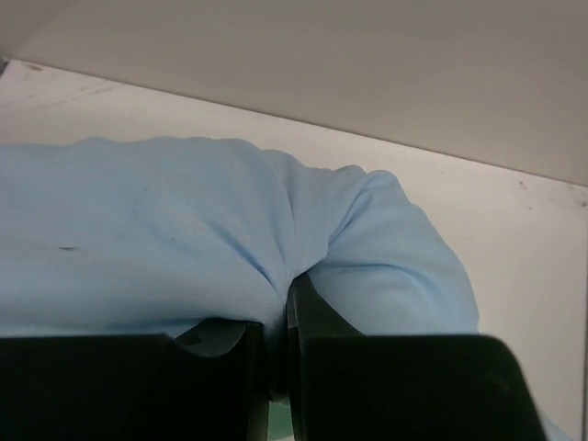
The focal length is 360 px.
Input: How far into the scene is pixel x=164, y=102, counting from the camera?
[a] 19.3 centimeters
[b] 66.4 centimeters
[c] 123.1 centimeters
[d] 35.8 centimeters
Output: [b]
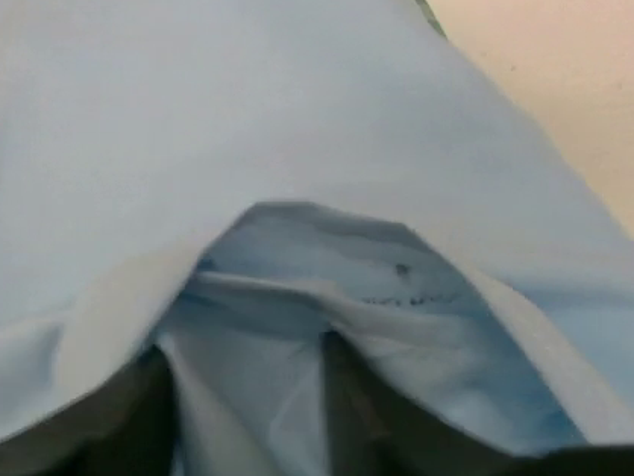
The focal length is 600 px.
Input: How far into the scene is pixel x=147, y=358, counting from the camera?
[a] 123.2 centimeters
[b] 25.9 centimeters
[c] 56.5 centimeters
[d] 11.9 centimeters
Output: [d]
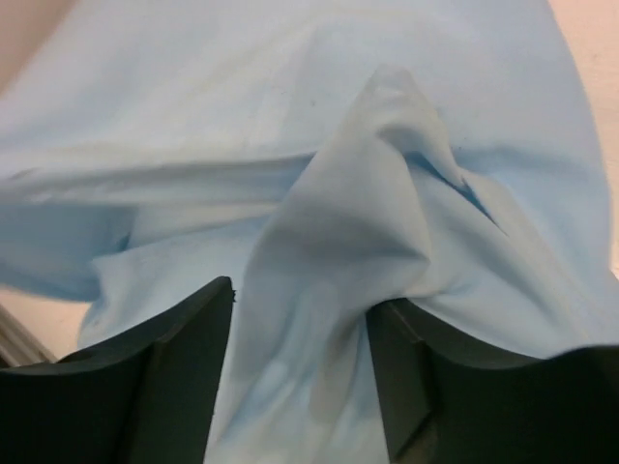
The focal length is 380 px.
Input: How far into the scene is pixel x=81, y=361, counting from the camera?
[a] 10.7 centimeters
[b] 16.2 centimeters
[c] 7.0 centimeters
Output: [c]
